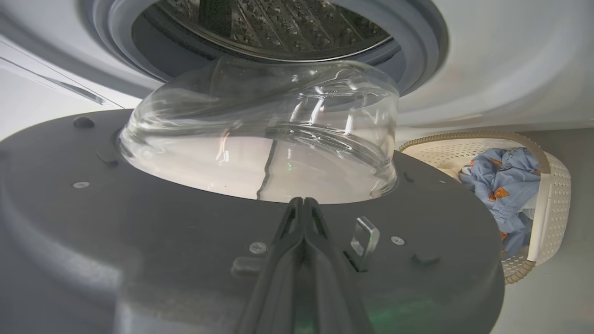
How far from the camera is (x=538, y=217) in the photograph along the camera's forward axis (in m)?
0.33

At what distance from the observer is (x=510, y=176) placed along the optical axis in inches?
14.74

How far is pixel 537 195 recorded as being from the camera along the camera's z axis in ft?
1.10

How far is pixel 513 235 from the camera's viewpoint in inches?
14.00

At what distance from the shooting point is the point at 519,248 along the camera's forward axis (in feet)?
1.15

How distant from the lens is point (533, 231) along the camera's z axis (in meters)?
0.33

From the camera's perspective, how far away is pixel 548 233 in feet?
1.07

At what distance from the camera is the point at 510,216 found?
360 millimetres

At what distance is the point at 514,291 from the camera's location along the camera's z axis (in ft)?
1.31
